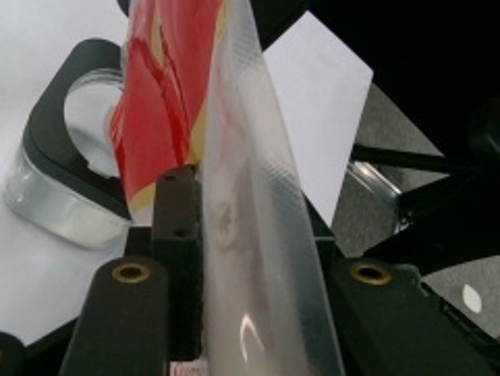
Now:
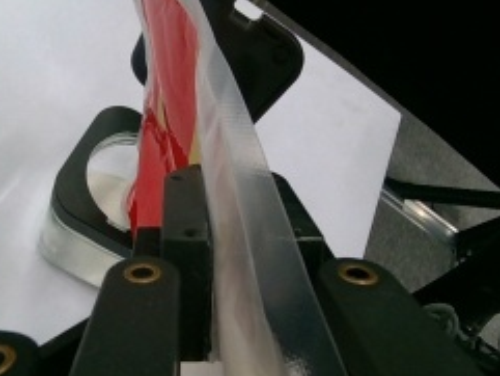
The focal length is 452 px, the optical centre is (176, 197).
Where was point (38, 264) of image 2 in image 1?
[3, 215]
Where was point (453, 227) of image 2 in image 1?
[396, 189]
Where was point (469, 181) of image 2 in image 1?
[414, 145]
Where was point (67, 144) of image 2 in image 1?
[32, 84]
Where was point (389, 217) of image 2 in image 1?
hidden
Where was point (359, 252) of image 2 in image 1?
[331, 208]
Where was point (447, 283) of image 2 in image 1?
[402, 240]
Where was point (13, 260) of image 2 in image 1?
out of view
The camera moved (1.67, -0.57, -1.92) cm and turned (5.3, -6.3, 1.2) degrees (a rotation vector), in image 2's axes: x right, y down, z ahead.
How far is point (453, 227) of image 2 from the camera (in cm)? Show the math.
Same point in image 1: (396, 189)
Lens distortion: small
Without the rotation = (396, 189) rotated by (-5.3, 6.3, -1.2) degrees = (462, 226)
Parallax in x = 462 - 453 = 9 px, too small to triangulate
Estimated depth ≈ 143.0 cm
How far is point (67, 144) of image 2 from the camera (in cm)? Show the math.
Same point in image 1: (32, 84)
Lens distortion: small
Without the rotation = (32, 84) rotated by (-5.3, 6.3, -1.2) degrees = (85, 132)
Parallax in x = 85 - 67 = 18 px
Pixels from centre = 85 - 176 = -91 px
Depth = (focal length * move right - pixels from centre * move ahead) / parallax = (452 * 1.67 - (-91) * (-1.92)) / 18 = (754.84 - 174.72) / 18 = 580.12 / 18 = 32.2 cm
